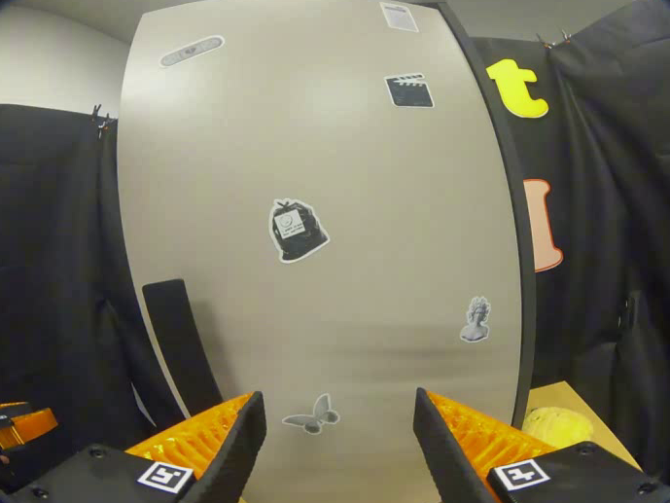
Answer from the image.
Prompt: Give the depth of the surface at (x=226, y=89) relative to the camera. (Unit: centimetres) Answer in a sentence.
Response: Measured from the camera, the surface at (x=226, y=89) is 28.6 centimetres away.

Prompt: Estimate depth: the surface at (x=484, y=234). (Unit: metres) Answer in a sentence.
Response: The surface at (x=484, y=234) lies at roughly 0.293 metres from the camera.

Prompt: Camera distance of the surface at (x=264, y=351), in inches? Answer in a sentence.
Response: The surface at (x=264, y=351) has a depth from the camera of 11.8 inches.

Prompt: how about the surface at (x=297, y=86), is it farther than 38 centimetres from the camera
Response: No.

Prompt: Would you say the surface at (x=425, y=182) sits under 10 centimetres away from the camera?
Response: No.

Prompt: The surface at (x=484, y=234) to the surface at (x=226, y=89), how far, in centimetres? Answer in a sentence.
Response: The vector from the surface at (x=484, y=234) to the surface at (x=226, y=89) has a length of 33.3 centimetres.

